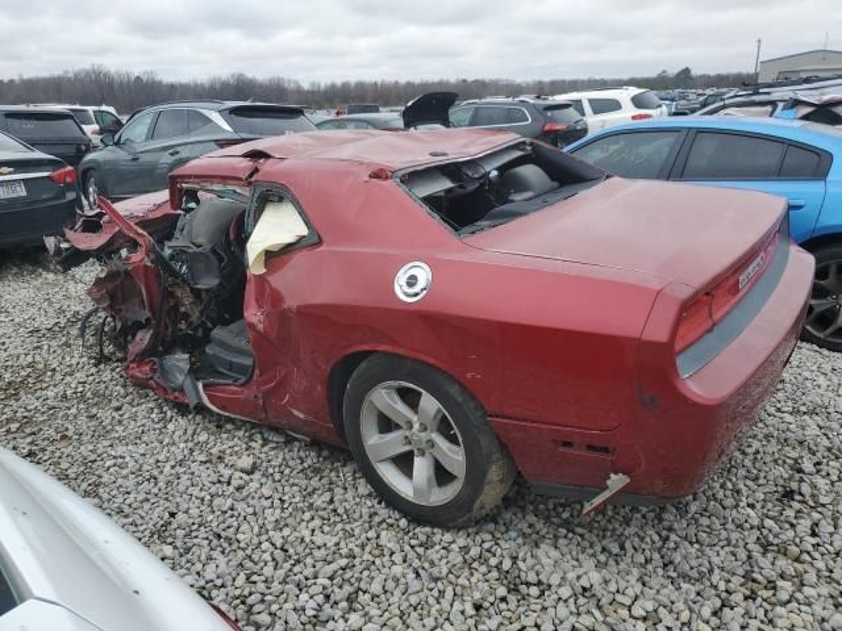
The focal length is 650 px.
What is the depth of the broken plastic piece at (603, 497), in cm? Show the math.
Edge pixels: (583, 515), (624, 474)
Physical size: about 18.6 cm
Apparent size = sqrt((624 - 583)^2 + (515 - 474)^2) = 58 px
Distance = focal length * physical size / apparent size = 650 * 18.6 / 58 = 208.4 cm
